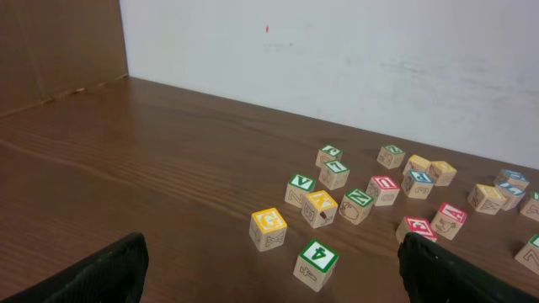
Operator: What is the separation between the fingertips and the cropped cube at x=318, y=210? Measure in millimetres. Leave out the unit.
Robot: 230
